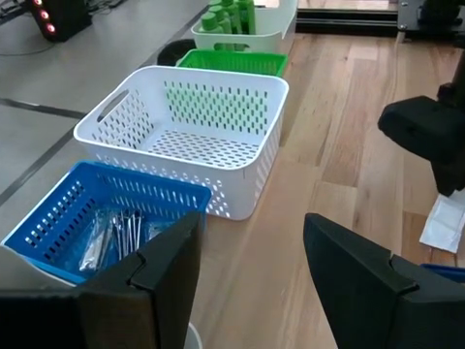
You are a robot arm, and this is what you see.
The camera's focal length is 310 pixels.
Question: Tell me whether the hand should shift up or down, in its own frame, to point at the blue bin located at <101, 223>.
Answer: Down.

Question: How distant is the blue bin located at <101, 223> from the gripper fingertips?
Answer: 0.264 m.

